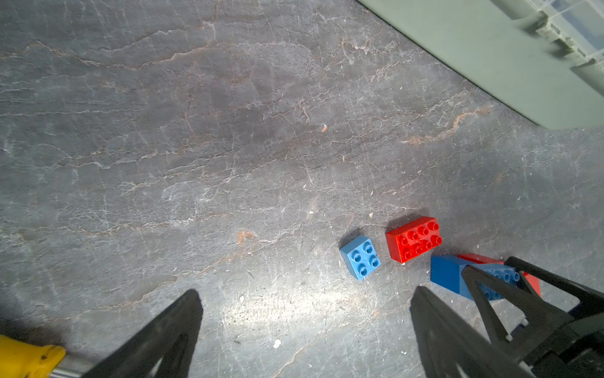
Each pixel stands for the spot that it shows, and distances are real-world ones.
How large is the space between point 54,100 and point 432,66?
1.320 ft

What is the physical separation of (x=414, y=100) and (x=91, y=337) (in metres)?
0.401

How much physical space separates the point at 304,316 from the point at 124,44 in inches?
11.65

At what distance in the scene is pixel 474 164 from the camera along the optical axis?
1.004ft

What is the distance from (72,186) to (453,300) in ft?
1.434

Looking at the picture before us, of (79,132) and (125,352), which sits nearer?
(125,352)

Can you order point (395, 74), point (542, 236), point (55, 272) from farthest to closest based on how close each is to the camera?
1. point (542, 236)
2. point (395, 74)
3. point (55, 272)

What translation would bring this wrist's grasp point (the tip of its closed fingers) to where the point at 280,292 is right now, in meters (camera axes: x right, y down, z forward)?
(-0.024, 0.055, 0.124)

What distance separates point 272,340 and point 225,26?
298 mm

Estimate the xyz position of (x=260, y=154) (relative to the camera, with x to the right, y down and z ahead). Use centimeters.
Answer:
(-4.4, -2.8, 21.6)

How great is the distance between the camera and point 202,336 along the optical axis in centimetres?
19.7

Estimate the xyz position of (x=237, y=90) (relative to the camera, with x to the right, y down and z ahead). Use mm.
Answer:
(-67, -87, 210)

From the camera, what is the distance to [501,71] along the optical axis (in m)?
0.260

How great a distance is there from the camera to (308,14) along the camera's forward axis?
0.234m

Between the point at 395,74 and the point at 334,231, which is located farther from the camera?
the point at 395,74

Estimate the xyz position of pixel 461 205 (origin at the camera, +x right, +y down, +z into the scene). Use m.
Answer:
(0.223, 0.028, 0.297)

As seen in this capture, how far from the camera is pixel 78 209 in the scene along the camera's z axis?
0.565 ft

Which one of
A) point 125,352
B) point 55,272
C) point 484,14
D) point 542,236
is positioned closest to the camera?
point 125,352

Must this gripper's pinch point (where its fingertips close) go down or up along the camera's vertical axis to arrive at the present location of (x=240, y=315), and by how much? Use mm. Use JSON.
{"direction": "down", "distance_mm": 71}

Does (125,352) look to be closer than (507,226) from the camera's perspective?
Yes

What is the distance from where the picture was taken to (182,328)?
0.278 feet

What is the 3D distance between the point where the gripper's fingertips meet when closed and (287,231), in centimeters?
12.8

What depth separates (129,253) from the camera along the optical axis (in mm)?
182

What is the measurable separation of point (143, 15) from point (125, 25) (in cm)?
1.7

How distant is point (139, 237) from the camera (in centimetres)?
18.4

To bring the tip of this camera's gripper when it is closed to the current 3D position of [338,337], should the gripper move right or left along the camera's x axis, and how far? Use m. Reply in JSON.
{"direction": "right", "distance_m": 0.039}

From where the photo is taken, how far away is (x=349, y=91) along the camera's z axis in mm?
248
